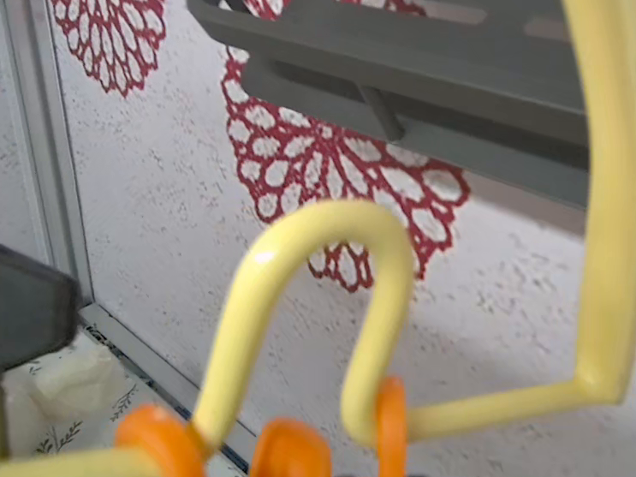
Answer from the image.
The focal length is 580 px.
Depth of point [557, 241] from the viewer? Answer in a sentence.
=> The estimated depth of point [557, 241] from the camera is 0.285 m.
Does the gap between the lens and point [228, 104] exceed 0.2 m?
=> Yes
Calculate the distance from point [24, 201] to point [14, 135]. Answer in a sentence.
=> The distance of point [24, 201] from point [14, 135] is about 0.070 m.
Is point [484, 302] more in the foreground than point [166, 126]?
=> Yes
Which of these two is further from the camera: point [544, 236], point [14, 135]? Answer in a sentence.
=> Of point [544, 236] and point [14, 135], the one with the larger depth is point [14, 135].
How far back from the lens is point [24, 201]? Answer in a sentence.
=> The camera is separated from point [24, 201] by 0.665 m.
